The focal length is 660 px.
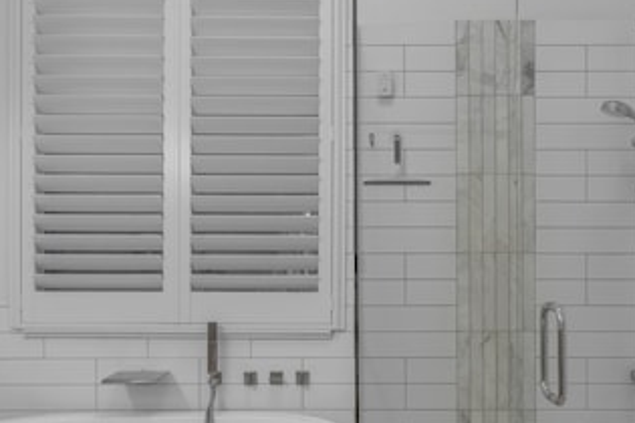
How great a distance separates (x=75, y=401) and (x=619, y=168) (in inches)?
87.1

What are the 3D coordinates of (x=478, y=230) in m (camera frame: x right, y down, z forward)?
(0.43, 0.05, 1.71)

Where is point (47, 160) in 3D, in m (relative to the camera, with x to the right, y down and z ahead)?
(-1.07, -0.20, 2.71)

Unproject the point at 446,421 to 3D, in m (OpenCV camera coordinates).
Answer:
(0.35, 0.58, 1.74)

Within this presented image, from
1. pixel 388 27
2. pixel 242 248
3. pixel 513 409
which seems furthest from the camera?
pixel 242 248

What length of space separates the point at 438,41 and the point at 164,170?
1.32 metres

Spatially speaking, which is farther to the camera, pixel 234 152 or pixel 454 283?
pixel 234 152

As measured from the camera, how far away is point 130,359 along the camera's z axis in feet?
8.72

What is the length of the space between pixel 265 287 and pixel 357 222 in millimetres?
763

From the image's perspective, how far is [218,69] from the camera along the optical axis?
2.71m

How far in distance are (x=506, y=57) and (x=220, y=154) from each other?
1317 millimetres

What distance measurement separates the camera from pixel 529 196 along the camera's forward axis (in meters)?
1.65

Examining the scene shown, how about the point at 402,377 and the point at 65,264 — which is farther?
the point at 65,264

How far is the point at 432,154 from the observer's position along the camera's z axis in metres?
1.82

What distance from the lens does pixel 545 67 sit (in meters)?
1.64

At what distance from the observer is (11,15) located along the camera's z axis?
2.78 m

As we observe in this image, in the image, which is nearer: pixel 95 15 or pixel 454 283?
pixel 454 283

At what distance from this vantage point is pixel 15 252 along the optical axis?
2.71 metres

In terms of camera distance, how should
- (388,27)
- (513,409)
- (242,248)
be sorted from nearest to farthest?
(513,409), (388,27), (242,248)

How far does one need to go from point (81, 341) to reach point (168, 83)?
1.10 metres

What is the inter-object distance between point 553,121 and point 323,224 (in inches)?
46.5

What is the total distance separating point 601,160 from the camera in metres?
1.58

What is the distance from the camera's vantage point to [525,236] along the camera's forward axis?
1.64 metres
